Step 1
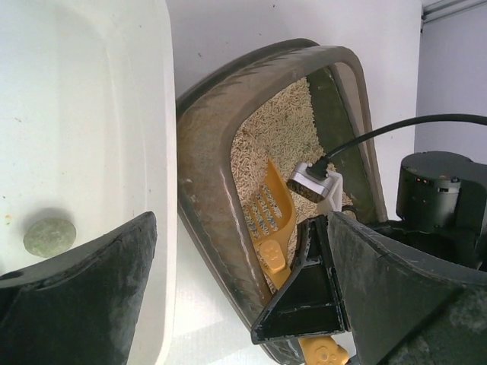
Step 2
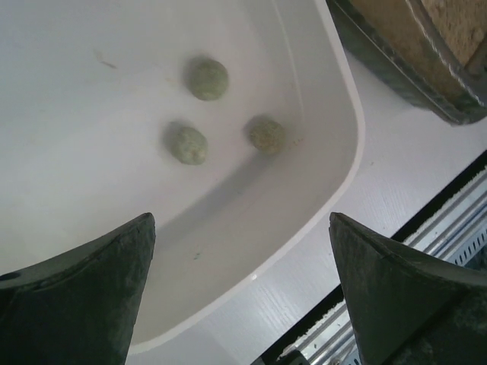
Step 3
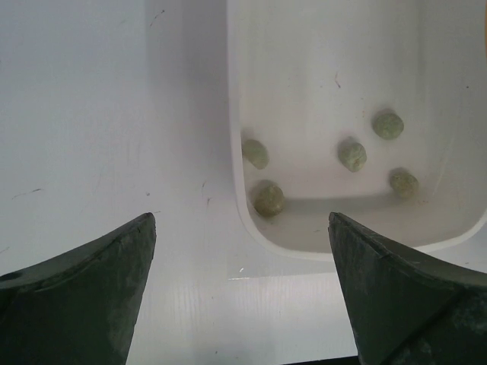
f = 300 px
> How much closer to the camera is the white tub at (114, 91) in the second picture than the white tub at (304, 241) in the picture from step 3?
65 mm
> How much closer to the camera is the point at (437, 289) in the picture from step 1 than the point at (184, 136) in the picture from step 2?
183 mm
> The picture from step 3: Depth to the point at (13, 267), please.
305 mm
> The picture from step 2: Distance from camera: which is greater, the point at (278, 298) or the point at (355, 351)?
the point at (355, 351)
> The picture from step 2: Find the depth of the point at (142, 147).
250 mm
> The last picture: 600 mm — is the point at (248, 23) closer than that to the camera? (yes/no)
yes
